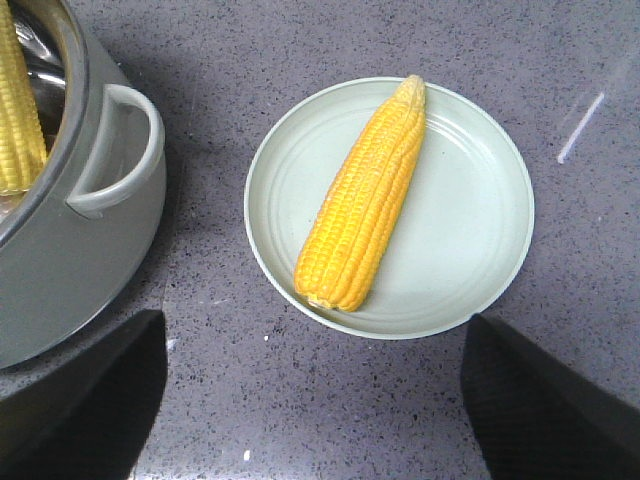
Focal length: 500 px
distance left right from fingers to the shorter cob at [23, 150], in centimeters? Roughly is fine. Write numbers in words.
Seventeen centimetres to the left
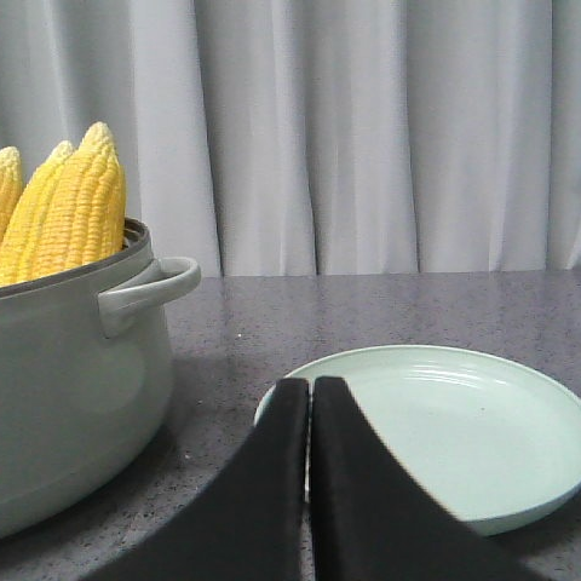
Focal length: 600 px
distance left right from fingers to the pot at [50, 369], in centimeters? Roughly is fine. Write numbers in words.
Twelve centimetres to the left
